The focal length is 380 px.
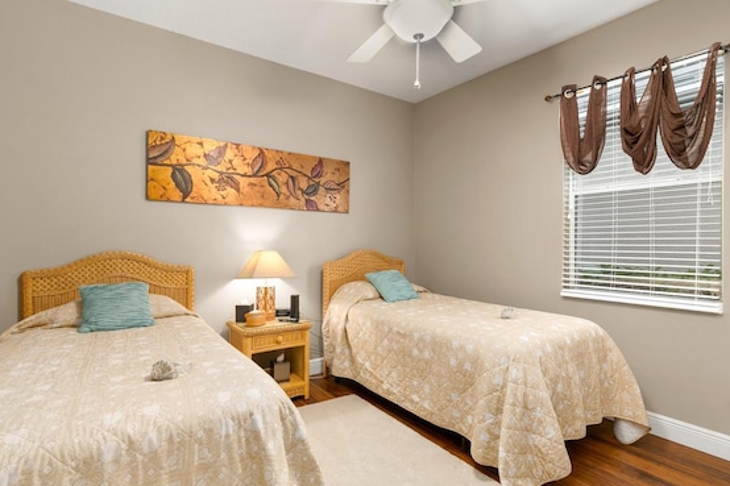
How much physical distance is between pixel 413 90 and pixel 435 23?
5.73 ft

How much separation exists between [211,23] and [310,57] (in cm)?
81

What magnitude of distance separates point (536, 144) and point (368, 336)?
2.06m

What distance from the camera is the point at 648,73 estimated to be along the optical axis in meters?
2.54

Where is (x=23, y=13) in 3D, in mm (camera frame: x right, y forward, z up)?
(-2148, 2326, 1440)

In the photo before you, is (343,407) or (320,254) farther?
(320,254)

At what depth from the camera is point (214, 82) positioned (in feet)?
9.85

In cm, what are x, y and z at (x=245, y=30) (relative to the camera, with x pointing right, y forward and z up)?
(-89, 280, 158)

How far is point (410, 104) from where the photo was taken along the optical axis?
168 inches

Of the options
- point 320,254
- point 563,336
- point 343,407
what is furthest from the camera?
point 320,254

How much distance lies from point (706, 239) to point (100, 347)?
339 cm

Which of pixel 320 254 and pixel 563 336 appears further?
pixel 320 254

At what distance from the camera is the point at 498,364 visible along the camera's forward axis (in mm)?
1974

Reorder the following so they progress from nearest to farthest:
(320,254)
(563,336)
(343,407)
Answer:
(563,336) → (343,407) → (320,254)

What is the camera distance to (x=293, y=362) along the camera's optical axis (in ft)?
10.4

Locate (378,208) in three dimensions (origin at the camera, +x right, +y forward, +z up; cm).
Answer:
(14, 401, 36)

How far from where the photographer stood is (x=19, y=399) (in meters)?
1.23

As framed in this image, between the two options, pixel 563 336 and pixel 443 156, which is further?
pixel 443 156

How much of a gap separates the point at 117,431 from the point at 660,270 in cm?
302

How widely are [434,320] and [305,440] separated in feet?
4.47

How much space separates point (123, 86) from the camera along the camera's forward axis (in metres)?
2.65

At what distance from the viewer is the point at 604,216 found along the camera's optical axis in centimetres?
283

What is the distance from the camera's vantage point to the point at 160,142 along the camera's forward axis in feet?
9.06
